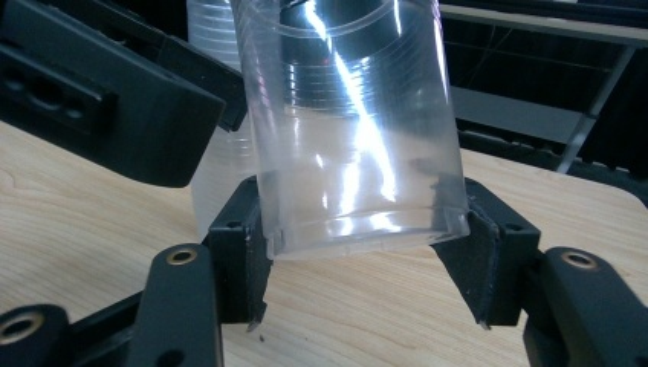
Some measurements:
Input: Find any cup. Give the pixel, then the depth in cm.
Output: 359,144, 7.3 centimeters
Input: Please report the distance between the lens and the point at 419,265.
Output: 27.8 centimeters.
